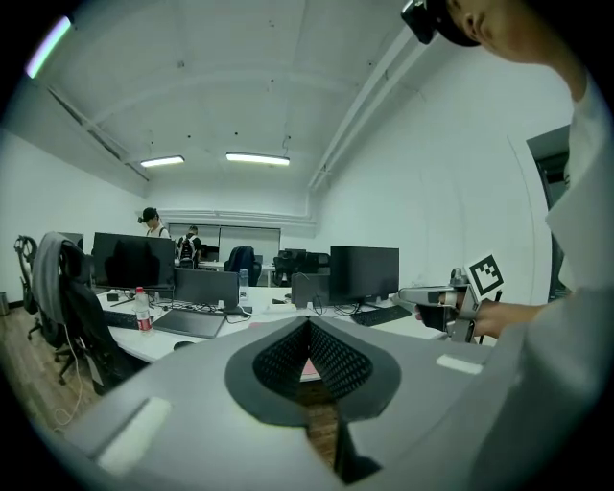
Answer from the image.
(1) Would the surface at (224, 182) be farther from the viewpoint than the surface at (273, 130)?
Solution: Yes.
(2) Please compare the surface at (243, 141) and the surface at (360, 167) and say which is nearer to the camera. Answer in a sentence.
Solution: Of the surface at (243, 141) and the surface at (360, 167), the one in front from the camera's view is the surface at (360, 167).
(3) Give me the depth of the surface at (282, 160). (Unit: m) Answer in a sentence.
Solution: The distance between the lens and the surface at (282, 160) is 2.39 metres.
